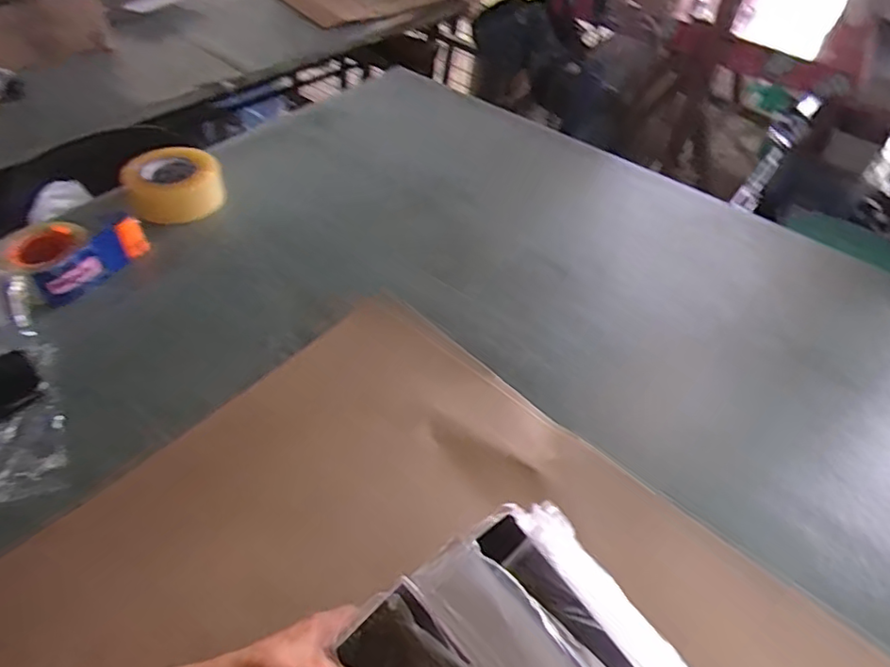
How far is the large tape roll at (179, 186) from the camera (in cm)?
94.7
